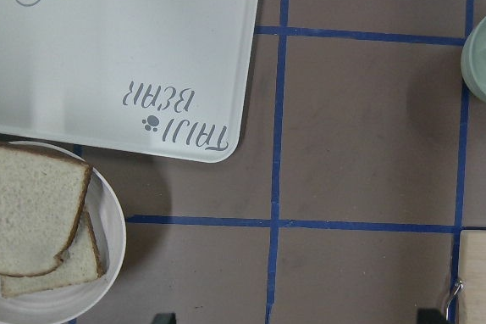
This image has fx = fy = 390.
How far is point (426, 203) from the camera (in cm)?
49.7
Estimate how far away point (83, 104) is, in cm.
47.0
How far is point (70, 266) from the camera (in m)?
0.433
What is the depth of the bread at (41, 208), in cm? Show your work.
Real size ≈ 13.0 cm
Opposite edges: (41, 153), (41, 274)
Apparent size = 274 - 153 = 121 px
Distance = focal length · real size / apparent size = 390 · 13.0 / 121 = 41.9 cm
